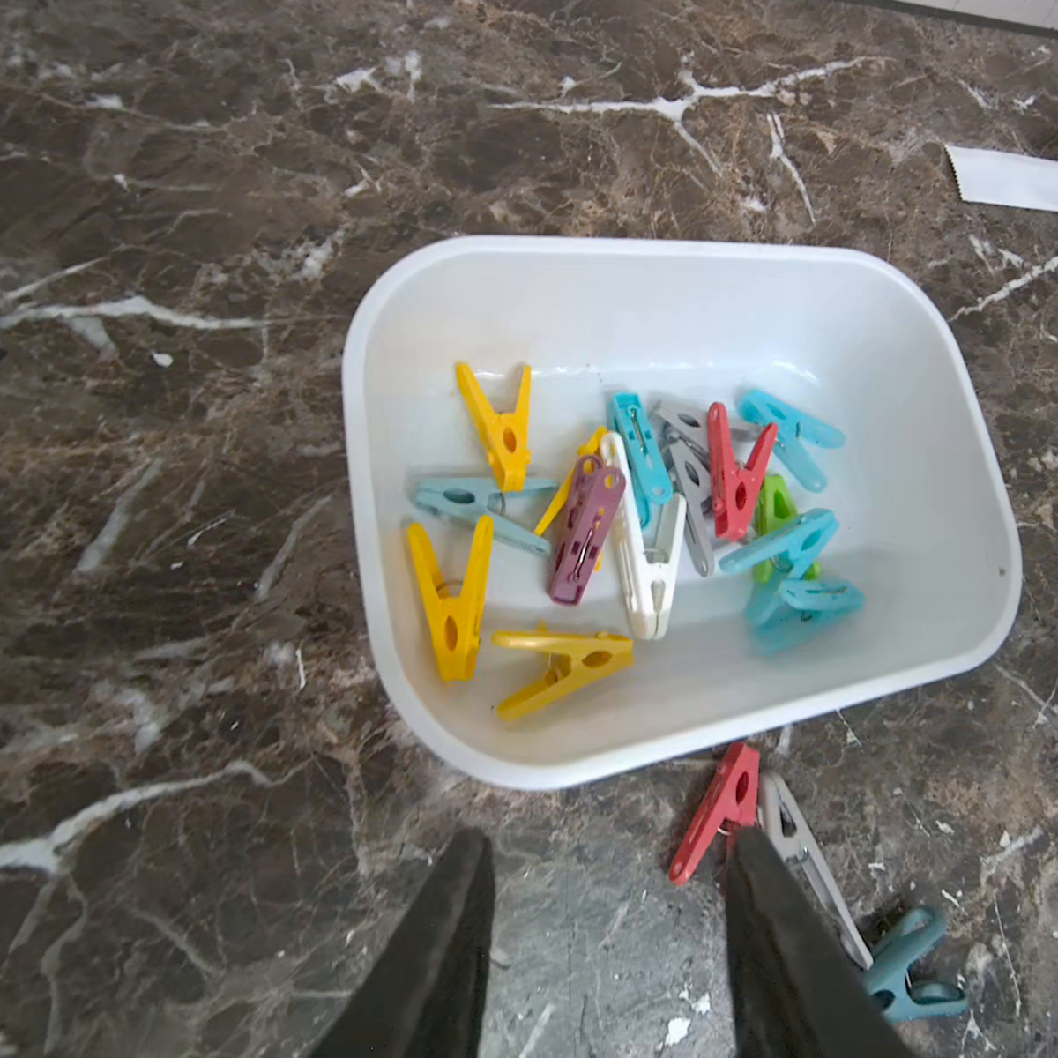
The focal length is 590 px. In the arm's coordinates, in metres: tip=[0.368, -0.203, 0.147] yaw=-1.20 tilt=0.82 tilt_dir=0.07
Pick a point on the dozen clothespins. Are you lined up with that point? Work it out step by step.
Dozen clothespins: at (648, 513)
Spot straight below the gripper: (494, 788)
Gap right in the picture ~ 0.054 m
Gap up in the picture ~ 0.098 m
Picture right, in the arm's axes = (cos(yaw), sin(yaw)) = (cos(-1.20), sin(-1.20)) = (0.362, -0.932)
Picture up, in the arm's axes = (-sin(yaw), cos(yaw)) = (0.932, 0.362)
Move = gap right * picture right + gap up * picture up = 0.054 * (0.362, -0.932) + 0.098 * (0.932, 0.362) = (0.111, -0.015) m
Goal = tip + move = (0.368, -0.203) + (0.111, -0.015) = (0.479, -0.218) m
Distance to move = sqrt(0.111**2 + (-0.015)**2) = 0.112 m
Lined up (within 0.02 m)? 0.112 >= 0.02, so no
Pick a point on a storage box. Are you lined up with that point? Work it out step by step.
Storage box: at (683, 293)
Spot straight below the gripper: (494, 788)
Gap right in the picture ~ 0.059 m
Gap up in the picture ~ 0.176 m
Picture right, in the arm's axes = (cos(yaw), sin(yaw)) = (cos(-1.20), sin(-1.20)) = (0.362, -0.932)
Picture up, in the arm's axes = (-sin(yaw), cos(yaw)) = (0.932, 0.362)
Move = gap right * picture right + gap up * picture up = 0.059 * (0.362, -0.932) + 0.176 * (0.932, 0.362) = (0.185, 0.009) m
Goal = tip + move = (0.368, -0.203) + (0.185, 0.009) = (0.553, -0.194) m
Distance to move = sqrt(0.185**2 + 0.009**2) = 0.185 m
Lined up (within 0.02 m)? 0.185 >= 0.02, so no
